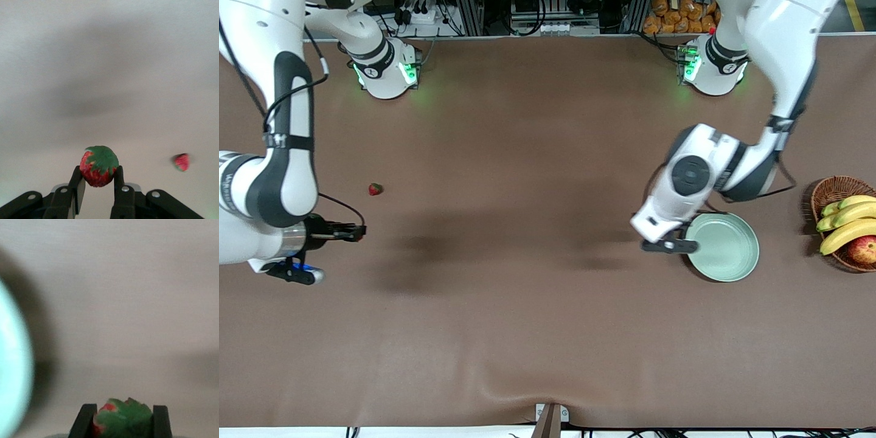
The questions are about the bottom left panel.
Q: How far does the strawberry @ [122, 433] lie from the point of view of this shot? Answer in meters.
A: ~0.133 m
Q: Depth estimate for the point at [83, 395], please. Answer in meters.
A: ~0.266 m
Q: depth of the point at [6, 314]
Answer in meters.
A: ~0.245 m
Q: From the camera's point of view, is the point at [116, 432] or the point at [71, 294] farther away?
A: the point at [71, 294]
Q: please estimate depth for the point at [158, 353]
Answer in meters.
A: ~0.245 m
Q: Find the distance between the point at [113, 269] and the camera. Answer in meters.
A: ~0.236 m
